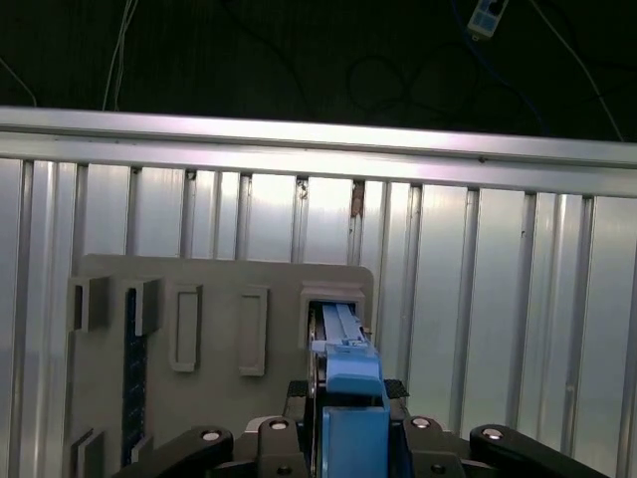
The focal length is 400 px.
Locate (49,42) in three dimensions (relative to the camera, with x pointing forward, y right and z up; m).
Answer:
(1.142, -0.784, 0.593)

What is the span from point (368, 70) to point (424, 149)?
0.93 m

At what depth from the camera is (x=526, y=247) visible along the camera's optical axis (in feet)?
0.91

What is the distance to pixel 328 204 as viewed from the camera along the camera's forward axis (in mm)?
280

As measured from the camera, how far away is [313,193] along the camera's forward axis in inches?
11.02

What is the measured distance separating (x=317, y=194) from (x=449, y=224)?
9.6 cm

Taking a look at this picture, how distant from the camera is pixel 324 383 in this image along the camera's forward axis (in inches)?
4.76

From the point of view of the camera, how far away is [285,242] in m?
0.28

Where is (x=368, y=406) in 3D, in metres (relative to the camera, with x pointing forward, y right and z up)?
(0.119, 0.016, -0.049)

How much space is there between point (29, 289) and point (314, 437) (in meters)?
0.27

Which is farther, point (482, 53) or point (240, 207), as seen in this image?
point (482, 53)

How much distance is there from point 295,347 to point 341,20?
1.09 meters

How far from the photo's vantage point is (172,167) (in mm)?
282

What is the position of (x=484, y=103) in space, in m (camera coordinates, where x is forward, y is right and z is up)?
(1.095, 0.468, 0.396)

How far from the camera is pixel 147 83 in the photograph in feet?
3.69

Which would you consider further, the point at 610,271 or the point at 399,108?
the point at 399,108

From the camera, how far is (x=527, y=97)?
1.09 meters

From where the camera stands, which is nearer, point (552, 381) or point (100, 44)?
point (552, 381)

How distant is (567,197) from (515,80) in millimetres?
994

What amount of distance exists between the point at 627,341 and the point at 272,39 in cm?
111.0

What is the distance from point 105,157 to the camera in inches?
11.11
